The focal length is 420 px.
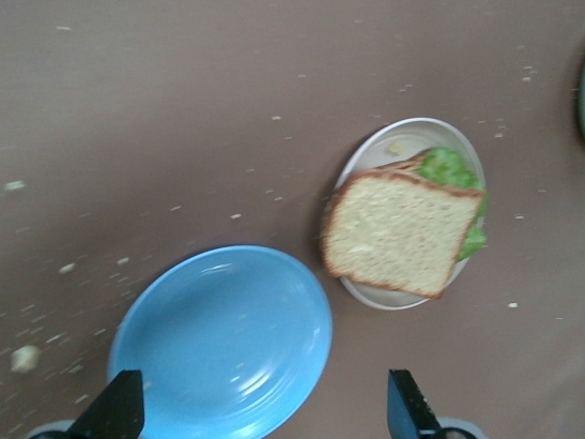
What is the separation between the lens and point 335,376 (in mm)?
452

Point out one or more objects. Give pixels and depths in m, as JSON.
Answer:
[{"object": "blue plate", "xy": [220, 347], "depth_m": 0.380}]

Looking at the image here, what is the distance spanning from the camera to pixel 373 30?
1.277 ft

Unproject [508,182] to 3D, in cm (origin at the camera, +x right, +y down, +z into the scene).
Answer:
(26.7, -4.6, 51.0)

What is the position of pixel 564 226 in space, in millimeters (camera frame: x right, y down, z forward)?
(382, 10, 577)

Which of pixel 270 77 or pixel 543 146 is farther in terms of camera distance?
pixel 543 146

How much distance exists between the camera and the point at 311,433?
454 mm

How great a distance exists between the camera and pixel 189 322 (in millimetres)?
361

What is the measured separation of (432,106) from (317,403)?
0.34 meters

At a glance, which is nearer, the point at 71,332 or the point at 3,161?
the point at 3,161

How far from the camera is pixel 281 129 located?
0.37 m

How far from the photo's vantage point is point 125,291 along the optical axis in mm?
339

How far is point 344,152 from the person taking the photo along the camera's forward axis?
1.326 feet

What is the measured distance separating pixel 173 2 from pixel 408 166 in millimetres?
255

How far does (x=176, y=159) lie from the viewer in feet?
1.10

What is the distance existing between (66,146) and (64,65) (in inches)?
2.20

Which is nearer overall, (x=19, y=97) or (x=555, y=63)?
(x=19, y=97)

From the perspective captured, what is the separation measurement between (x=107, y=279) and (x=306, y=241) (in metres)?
0.18
